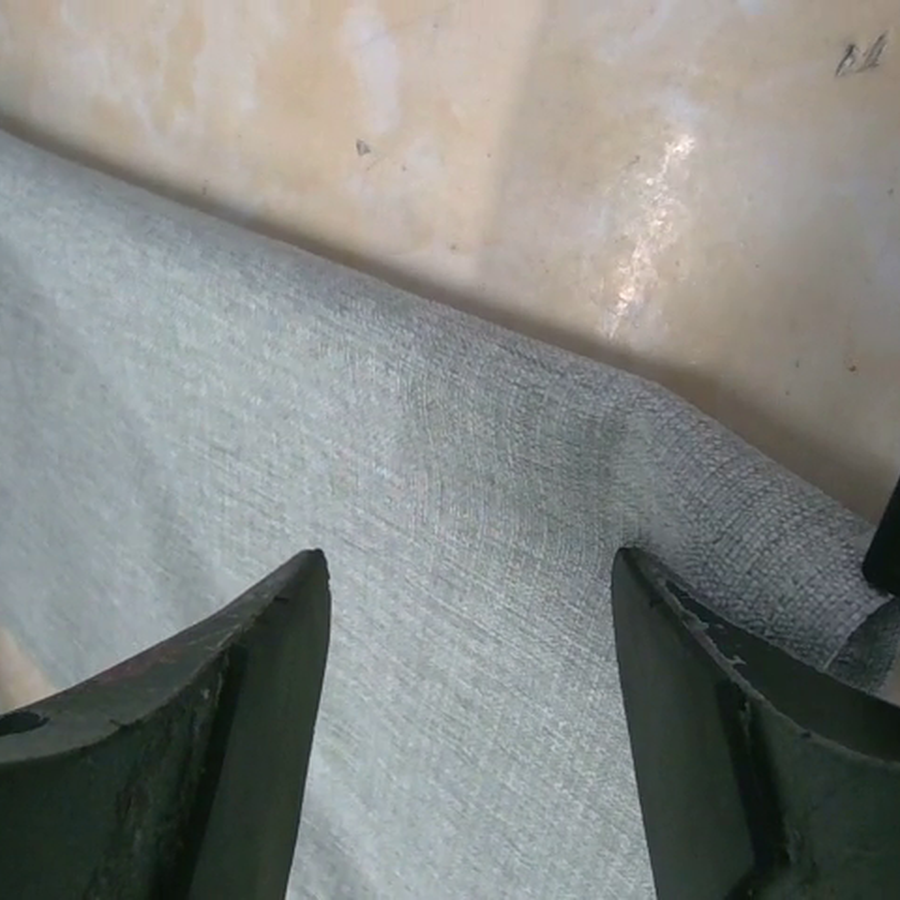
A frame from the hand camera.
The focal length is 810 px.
- Looking down the gripper's axis, how far ahead of the tips is the cloth near (180, 407)?
- That'd be 85 mm.
- Is the gripper more to the left than the cloth near (180, 407) is?
- No.
